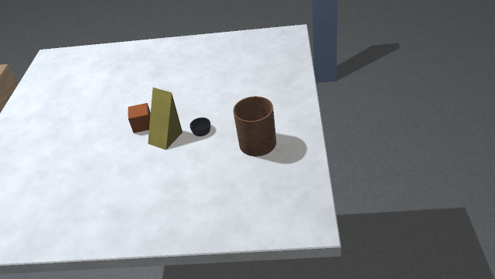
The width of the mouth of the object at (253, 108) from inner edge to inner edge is 7.4 cm.
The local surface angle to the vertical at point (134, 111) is 90°.
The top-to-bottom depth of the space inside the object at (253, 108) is 8.8 cm.
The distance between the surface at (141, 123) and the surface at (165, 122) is 8.3 cm.
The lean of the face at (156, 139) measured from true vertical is 29°.
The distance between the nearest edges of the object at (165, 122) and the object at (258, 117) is 13.5 cm.
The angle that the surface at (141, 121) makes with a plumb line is 0°.
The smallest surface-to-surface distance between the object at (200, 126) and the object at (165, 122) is 1.9 cm.
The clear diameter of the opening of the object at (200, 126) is 4.0 cm.
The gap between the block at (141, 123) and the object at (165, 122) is 2.0 cm.
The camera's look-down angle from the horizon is 42°.
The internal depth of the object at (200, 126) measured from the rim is 1.4 cm.
